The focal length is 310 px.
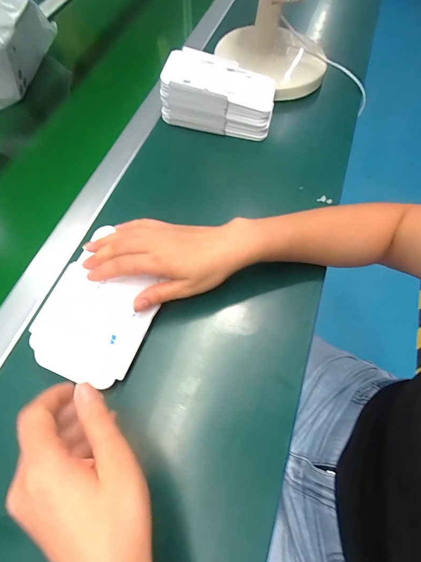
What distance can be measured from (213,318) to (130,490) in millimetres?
193

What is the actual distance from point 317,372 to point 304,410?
2.40 inches

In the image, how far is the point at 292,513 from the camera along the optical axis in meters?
0.385

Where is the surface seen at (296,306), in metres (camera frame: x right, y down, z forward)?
(0.098, 0.030, 0.361)

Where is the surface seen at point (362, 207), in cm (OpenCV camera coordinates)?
(17.6, -8.4, 37.2)

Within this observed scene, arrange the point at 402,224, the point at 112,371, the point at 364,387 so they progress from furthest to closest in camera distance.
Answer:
the point at 364,387 → the point at 402,224 → the point at 112,371

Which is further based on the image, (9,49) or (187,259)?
(9,49)

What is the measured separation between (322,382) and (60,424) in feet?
1.246

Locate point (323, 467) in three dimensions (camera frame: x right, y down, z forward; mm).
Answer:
(135, 223, 373)

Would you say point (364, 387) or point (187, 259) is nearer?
point (187, 259)

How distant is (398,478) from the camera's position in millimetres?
252

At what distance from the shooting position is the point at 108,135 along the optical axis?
1.667 m

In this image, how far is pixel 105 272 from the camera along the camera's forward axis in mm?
302

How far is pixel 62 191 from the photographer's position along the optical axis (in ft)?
3.316

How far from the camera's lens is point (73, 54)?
1.261 meters

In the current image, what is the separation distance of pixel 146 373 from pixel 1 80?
19.92 inches

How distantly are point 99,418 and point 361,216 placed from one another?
1.105ft

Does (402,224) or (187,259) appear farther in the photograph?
(402,224)

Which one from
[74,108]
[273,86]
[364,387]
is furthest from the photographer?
[74,108]

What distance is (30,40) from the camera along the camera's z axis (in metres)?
0.539

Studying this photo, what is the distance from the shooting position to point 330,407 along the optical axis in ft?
1.467

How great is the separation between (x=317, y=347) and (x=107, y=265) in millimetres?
382

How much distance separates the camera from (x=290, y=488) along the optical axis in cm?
39.5
